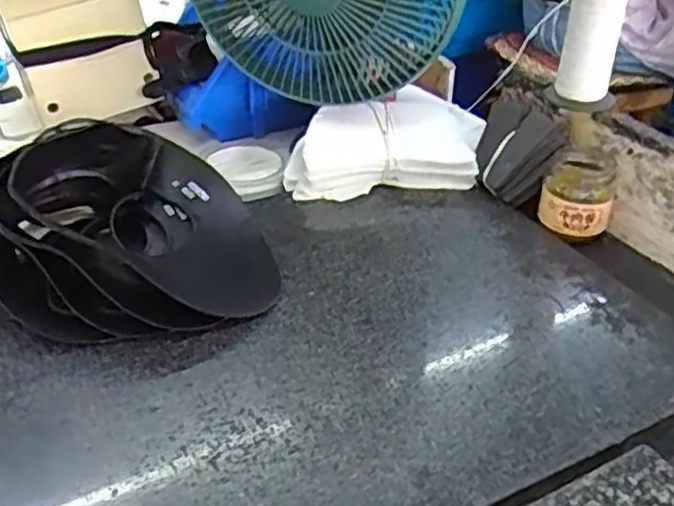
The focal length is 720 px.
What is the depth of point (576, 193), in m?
0.598
